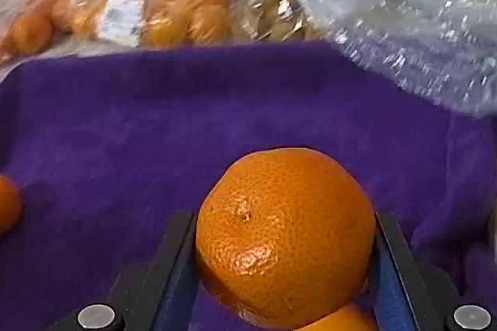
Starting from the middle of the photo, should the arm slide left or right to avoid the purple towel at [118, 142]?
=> right
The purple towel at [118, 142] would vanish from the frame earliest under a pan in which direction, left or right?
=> right
